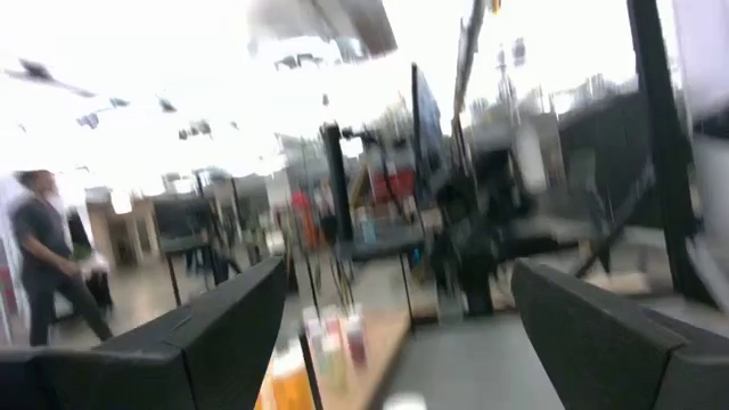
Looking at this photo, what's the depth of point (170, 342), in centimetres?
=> 6.0 cm
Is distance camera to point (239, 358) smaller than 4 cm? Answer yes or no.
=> no
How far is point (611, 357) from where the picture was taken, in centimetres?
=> 6.9 cm
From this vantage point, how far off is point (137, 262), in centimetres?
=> 394.5 cm
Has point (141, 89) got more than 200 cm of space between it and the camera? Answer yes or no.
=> yes
